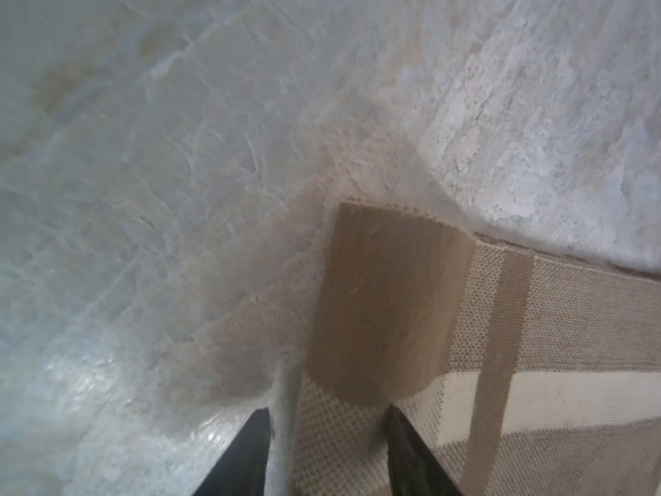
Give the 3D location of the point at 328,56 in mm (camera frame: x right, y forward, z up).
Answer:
(-1, 96, 61)

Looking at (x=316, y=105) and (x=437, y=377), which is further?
(x=437, y=377)

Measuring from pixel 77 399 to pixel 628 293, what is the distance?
27.5 cm

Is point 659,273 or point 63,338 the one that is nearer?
point 63,338

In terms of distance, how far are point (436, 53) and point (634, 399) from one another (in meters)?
0.252

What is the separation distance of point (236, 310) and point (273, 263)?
2.0 centimetres

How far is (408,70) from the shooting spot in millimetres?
107

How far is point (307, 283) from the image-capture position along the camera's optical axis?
103 millimetres

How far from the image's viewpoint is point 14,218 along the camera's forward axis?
0.244 ft

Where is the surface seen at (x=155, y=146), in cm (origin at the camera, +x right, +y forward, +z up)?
(-5.1, 8.3, 2.8)

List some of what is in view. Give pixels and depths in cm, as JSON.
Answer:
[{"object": "plaid scarf", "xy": [545, 326], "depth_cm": 14.6}]

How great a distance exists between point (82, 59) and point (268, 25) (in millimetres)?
52

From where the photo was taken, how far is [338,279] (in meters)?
0.098

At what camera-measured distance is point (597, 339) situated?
163mm

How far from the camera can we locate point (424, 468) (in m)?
0.064

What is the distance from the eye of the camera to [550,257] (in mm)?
143

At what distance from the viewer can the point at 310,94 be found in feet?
0.314
